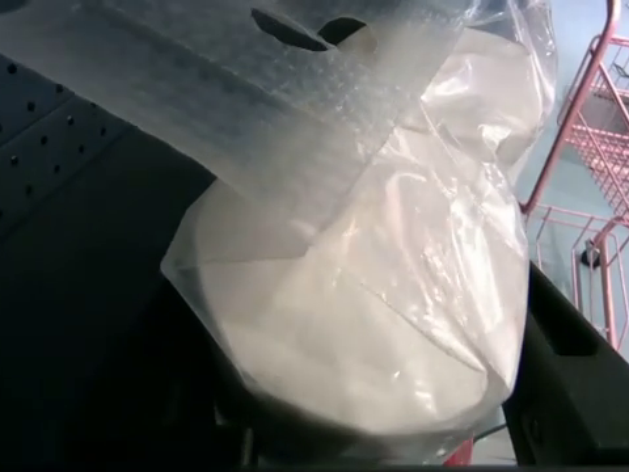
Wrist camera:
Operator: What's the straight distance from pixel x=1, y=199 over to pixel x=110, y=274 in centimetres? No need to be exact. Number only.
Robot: 8
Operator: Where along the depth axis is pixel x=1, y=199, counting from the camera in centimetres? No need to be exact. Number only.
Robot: 27
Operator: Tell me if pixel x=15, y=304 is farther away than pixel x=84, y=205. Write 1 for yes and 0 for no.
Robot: 0
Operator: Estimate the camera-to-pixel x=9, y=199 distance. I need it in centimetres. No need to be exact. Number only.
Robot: 28
